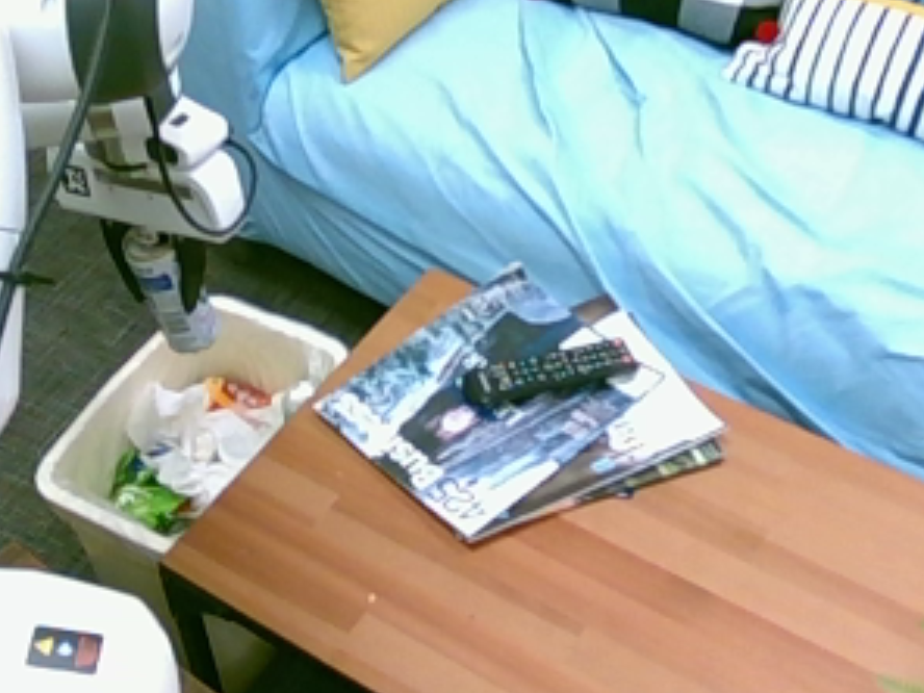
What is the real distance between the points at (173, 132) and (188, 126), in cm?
1.7
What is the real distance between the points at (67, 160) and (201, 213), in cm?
15.0
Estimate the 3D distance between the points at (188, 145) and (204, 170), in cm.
2.8
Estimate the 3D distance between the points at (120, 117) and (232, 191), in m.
0.165
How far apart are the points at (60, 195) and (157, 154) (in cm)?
15.9
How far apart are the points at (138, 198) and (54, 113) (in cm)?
18.7
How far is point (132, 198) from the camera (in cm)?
111.6
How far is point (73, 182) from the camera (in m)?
1.141
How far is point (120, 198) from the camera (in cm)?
112.4
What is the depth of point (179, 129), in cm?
105.6
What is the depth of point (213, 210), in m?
1.073
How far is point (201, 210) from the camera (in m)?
1.084
